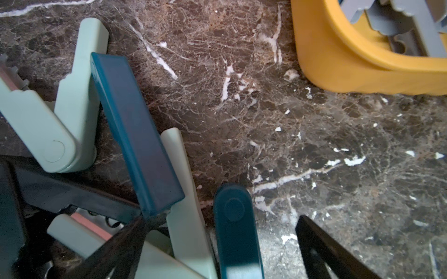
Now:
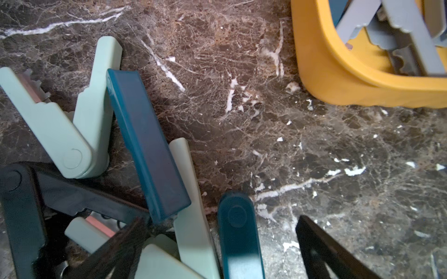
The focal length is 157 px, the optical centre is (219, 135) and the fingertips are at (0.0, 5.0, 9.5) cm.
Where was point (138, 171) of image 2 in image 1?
[127, 164]
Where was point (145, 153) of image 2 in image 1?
[134, 145]
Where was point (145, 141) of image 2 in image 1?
[134, 131]
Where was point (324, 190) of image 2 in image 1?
[323, 181]
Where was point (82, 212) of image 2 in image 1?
[66, 209]
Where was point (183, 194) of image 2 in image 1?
[177, 188]
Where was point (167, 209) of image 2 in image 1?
[159, 204]
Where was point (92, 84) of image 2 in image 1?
[74, 70]
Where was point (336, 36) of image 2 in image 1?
[341, 12]
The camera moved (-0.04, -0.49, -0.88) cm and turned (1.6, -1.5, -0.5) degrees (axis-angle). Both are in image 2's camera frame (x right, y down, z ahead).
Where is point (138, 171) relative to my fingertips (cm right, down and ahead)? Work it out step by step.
In image 1: (127, 164)
Lens distortion: small
Corrected for the turn = (127, 164) rotated by (-1.6, 1.5, 0.5) degrees = (132, 167)
Parallax in x = 132 − 138 = -6 px, too small to triangulate
Estimated depth ≈ 12.5 cm
Right of the camera ≈ -6.4 cm
Down from the camera ≈ 2.7 cm
From the fingertips = (right, down, depth) − fingertips = (-6.4, 2.7, 12.5) − (0.0, 5.0, 9.5) = (-6.4, -2.3, 3.0) cm
Would closing now pinch that exact spot? no
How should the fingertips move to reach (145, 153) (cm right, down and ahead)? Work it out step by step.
In image 1: (134, 145)
Lens distortion: small
Corrected for the turn = (134, 145) rotated by (-1.6, 1.5, 0.5) degrees = (139, 149)
Parallax in x = 139 − 145 = -6 px, too small to triangulate
Estimated depth ≈ 12.2 cm
Right of the camera = (x − centre x) × depth ÷ focal length = (145 − 219) × 12.2 ÷ 157 = -5.8 cm
Down from the camera = (y − centre y) × depth ÷ focal length = (153 − 135) × 12.2 ÷ 157 = 1.4 cm
From the fingertips = (right, down, depth) − fingertips = (-5.8, 1.4, 12.2) − (0.0, 5.0, 9.5) = (-5.8, -3.6, 2.7) cm
Would closing now pinch that exact spot? no
